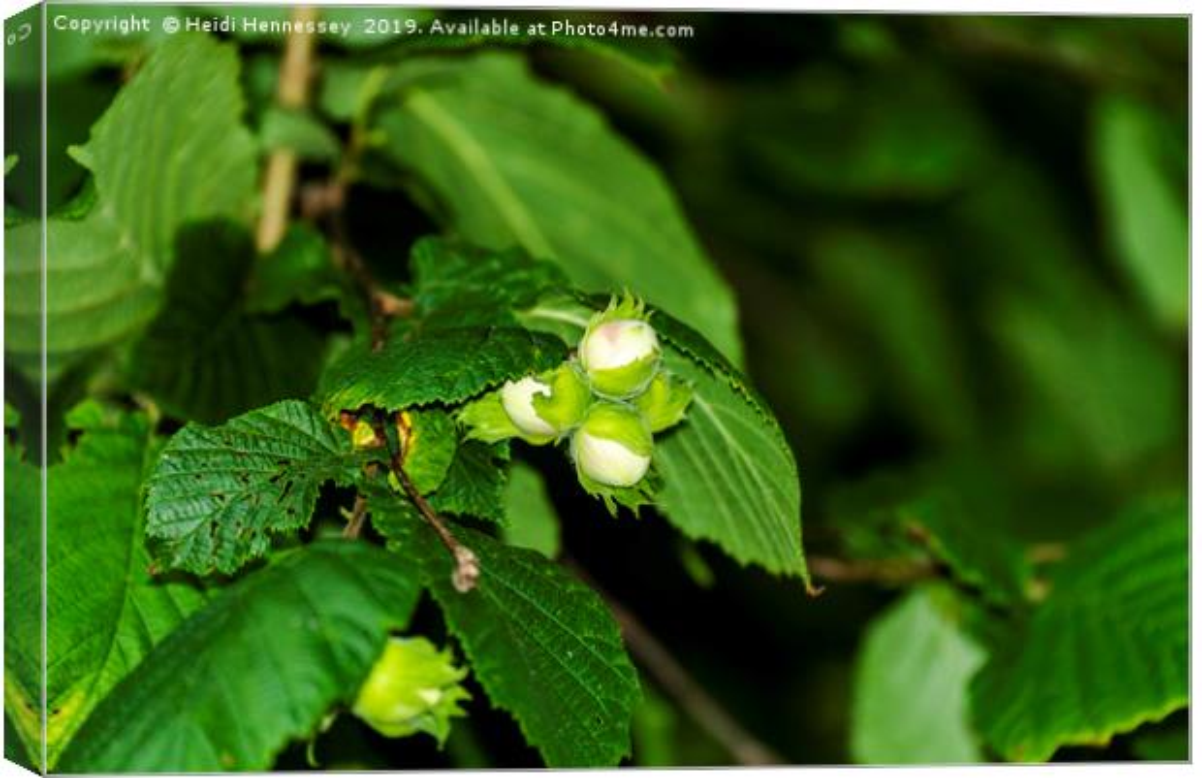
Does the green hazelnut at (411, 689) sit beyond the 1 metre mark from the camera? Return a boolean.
False
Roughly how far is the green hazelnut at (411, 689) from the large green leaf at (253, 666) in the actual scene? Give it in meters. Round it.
0.04 metres.
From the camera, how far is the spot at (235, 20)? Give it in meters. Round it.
0.63 metres.
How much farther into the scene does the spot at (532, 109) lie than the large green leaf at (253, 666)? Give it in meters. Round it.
0.26 metres.
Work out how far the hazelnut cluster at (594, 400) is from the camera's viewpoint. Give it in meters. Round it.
0.50 metres.
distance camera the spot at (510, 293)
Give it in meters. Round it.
0.54 metres.
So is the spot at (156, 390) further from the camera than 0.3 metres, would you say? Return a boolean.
True
